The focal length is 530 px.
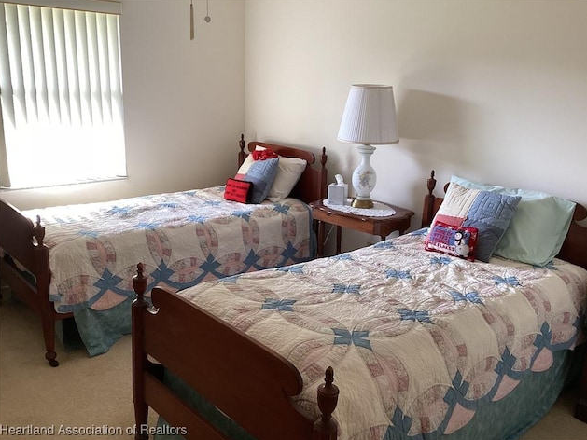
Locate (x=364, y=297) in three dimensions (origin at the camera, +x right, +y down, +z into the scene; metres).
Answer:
(0.29, 0.32, 2.19)

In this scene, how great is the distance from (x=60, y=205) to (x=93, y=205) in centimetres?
35

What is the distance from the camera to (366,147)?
11.2ft

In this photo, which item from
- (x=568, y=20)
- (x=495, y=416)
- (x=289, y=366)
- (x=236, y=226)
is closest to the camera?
(x=289, y=366)

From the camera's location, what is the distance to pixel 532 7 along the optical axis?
2.77m

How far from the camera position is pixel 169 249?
10.5ft

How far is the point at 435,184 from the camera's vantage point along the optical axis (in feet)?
10.8

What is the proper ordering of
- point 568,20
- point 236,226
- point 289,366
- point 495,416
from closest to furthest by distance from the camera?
point 289,366 → point 495,416 → point 568,20 → point 236,226

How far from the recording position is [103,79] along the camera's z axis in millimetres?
3830

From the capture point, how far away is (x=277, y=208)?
12.4 feet

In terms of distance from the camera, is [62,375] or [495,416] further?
[62,375]

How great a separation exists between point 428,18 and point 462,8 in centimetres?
22

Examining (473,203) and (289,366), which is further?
(473,203)

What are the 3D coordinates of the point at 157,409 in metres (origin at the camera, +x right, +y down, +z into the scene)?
(-0.53, 0.74, 2.07)

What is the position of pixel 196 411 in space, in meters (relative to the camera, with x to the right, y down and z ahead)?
(-0.35, 0.69, 1.93)

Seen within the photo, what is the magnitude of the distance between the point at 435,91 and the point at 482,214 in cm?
93

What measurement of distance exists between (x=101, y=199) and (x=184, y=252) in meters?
1.13

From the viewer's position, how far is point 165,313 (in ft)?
6.43

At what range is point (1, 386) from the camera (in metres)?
2.62

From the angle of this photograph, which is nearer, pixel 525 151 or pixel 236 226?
pixel 525 151

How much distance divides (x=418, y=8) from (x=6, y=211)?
2.73m

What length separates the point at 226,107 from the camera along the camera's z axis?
455 cm

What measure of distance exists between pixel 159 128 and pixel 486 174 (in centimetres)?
248
